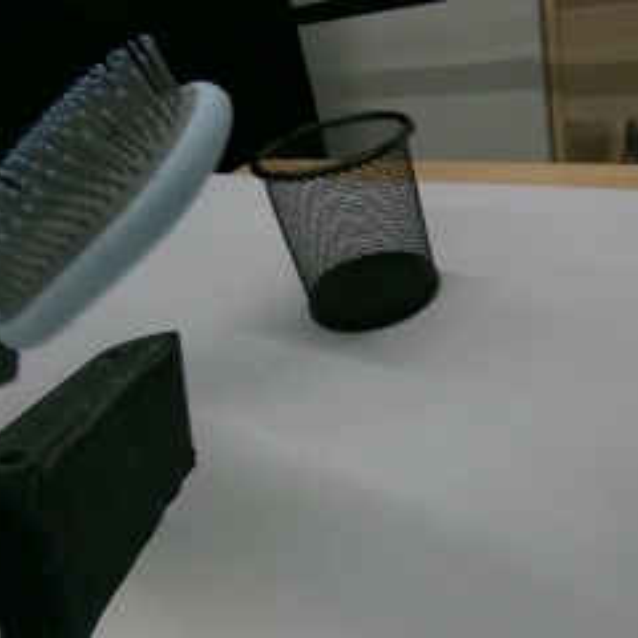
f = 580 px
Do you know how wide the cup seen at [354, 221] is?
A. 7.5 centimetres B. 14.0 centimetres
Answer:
A.
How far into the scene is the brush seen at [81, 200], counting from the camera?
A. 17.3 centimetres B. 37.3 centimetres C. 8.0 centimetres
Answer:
A.
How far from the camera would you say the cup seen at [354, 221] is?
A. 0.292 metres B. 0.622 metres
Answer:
A.
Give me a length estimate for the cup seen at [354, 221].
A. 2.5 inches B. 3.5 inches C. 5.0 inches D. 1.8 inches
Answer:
C.
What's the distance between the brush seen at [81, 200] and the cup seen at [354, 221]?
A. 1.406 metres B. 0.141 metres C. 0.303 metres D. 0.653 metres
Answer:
B.
